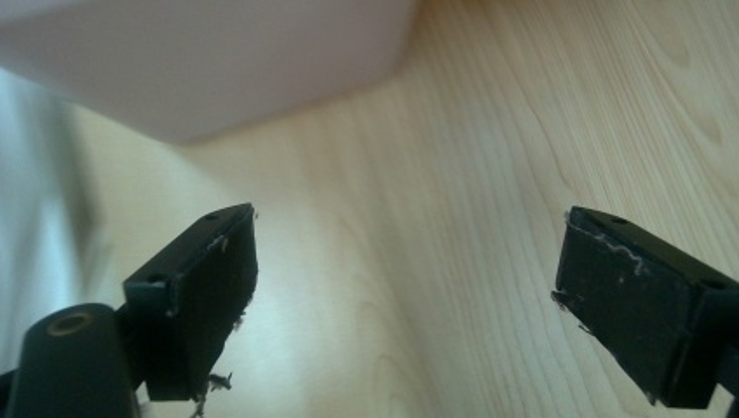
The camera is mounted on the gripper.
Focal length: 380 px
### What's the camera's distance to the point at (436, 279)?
206 mm.

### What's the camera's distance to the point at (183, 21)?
123 mm.

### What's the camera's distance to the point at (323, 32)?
151 mm.

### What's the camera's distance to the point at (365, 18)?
151 mm.

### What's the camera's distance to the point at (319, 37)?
154 mm.

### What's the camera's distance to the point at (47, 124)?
206 mm.

